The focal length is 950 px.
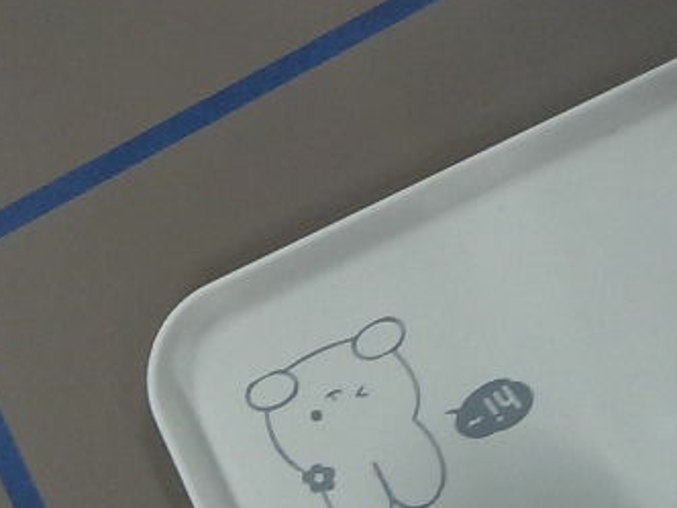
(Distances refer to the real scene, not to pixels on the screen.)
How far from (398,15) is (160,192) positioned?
112 mm

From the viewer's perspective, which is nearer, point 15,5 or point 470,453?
point 470,453

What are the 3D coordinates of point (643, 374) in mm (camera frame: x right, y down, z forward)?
(103, 40, 328)

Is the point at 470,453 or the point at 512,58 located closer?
the point at 470,453

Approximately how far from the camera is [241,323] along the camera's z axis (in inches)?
13.14

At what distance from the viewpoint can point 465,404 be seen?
1.074ft

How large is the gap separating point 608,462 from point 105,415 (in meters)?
0.172

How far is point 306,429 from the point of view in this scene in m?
0.327

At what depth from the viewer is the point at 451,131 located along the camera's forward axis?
1.141 ft

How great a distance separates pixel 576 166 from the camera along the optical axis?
13.44 inches

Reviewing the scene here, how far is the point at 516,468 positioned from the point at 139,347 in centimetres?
13.6

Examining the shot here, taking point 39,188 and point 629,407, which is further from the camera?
point 39,188

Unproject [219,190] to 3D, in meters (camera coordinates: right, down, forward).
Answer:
(-0.044, -0.023, 0.346)

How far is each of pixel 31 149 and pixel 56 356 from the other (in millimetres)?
78

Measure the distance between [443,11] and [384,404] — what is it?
148 mm

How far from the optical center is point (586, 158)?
0.342 meters

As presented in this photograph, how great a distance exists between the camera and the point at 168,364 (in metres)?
0.328

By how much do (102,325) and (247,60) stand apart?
0.112 metres

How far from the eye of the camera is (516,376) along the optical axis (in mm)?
328

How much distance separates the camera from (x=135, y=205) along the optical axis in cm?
34.6

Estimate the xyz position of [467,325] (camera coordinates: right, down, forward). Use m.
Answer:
(0.045, 0.025, 0.332)
